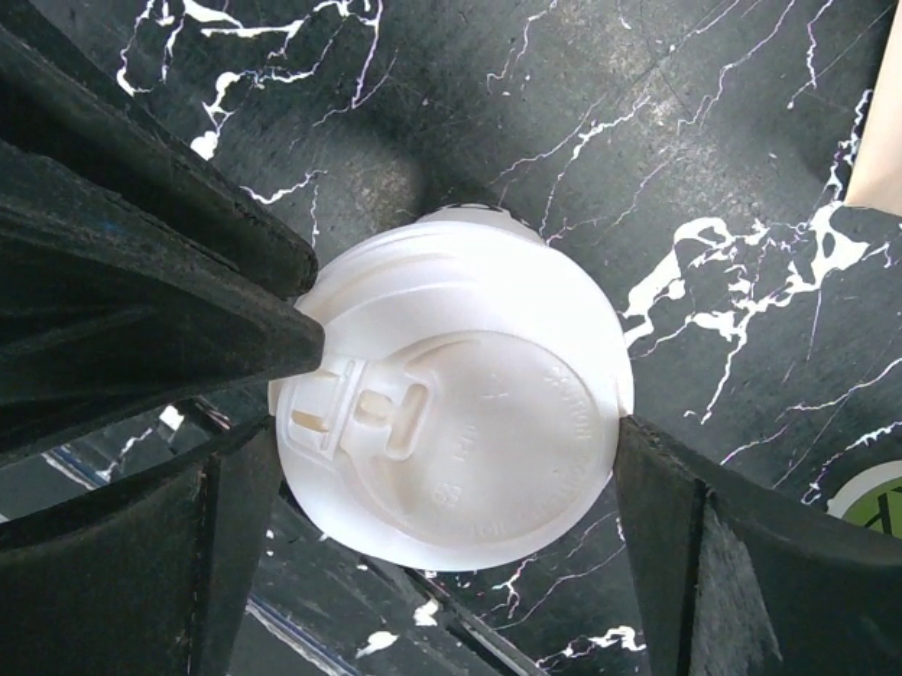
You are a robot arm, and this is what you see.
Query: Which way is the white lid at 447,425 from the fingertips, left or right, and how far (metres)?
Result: 0.001 m right or so.
